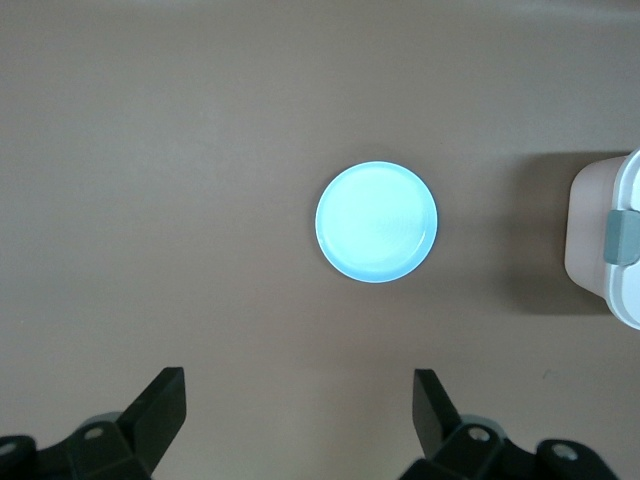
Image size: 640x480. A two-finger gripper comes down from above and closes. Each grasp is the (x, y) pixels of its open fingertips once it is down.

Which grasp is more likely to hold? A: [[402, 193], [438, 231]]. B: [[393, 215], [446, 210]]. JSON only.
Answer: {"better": "B", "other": "slips"}

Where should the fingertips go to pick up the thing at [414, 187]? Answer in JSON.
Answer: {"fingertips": [[392, 220], [447, 219]]}

